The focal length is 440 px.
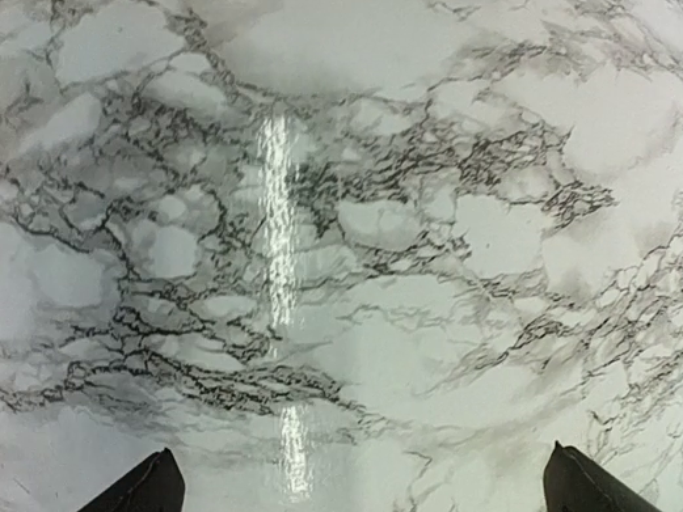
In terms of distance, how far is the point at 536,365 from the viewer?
0.22 metres

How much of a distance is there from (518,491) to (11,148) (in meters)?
0.31

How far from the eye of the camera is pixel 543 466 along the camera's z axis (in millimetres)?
222

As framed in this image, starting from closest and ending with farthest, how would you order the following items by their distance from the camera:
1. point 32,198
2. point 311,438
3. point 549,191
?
point 32,198, point 311,438, point 549,191

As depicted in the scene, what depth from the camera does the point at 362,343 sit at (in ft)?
0.63

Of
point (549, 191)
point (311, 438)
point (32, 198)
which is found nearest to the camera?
point (32, 198)

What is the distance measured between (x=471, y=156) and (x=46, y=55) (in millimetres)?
207

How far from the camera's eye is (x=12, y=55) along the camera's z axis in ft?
0.48

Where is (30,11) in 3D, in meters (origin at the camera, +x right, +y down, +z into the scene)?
(-0.145, -0.112, 0.148)

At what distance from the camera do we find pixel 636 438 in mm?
249

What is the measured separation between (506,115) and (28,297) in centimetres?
24.5

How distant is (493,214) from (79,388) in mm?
208

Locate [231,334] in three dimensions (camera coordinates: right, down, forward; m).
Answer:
(-0.045, 0.032, 0.175)

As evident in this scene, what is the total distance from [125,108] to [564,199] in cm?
22.8

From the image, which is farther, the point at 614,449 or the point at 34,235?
the point at 614,449

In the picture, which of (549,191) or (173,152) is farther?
(549,191)

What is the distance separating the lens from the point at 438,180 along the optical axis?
20.4cm

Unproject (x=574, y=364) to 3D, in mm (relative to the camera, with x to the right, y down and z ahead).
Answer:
(136, 64, 229)

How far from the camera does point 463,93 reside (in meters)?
0.21

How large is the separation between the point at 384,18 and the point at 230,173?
11.0 centimetres

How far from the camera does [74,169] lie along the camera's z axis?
15.7 cm

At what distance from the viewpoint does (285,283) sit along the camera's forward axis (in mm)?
182

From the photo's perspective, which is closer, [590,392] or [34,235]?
[34,235]
